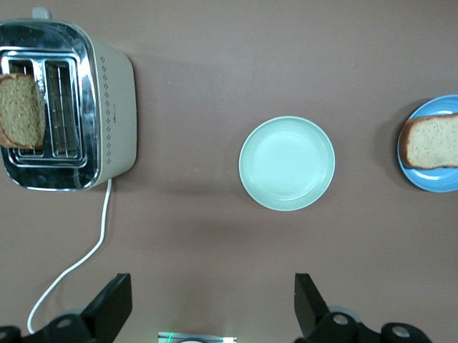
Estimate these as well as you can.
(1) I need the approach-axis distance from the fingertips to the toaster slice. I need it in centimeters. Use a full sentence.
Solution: Projected onto the approach axis, the distance from the fingertips to the toaster slice comes to 24.5 centimeters.
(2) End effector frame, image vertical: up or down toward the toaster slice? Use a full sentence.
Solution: To point straight at the toaster slice, the robot's hand shifts in its camera picture up.
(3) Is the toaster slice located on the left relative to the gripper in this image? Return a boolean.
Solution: true
